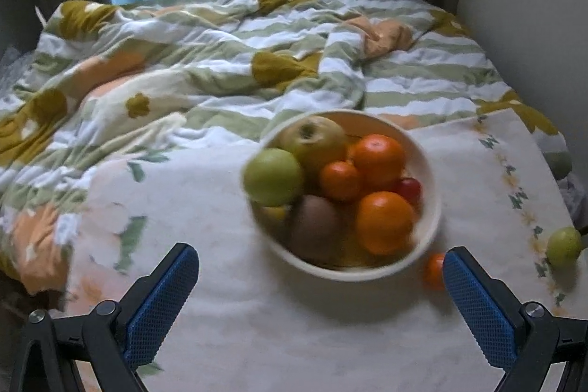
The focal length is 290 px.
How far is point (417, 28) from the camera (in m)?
0.886
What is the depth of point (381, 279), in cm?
26.7
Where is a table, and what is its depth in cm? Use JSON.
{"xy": [324, 371], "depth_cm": 21.2}
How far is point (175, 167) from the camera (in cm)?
32.7
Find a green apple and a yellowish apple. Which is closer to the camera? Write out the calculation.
Green apple: pixel (273, 177), depth ≈ 24.5 cm
Yellowish apple: pixel (312, 137), depth ≈ 28.2 cm
Comparison: 24.5 < 28.2
Closer: green apple
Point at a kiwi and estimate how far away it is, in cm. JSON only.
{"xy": [315, 227], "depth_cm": 24.8}
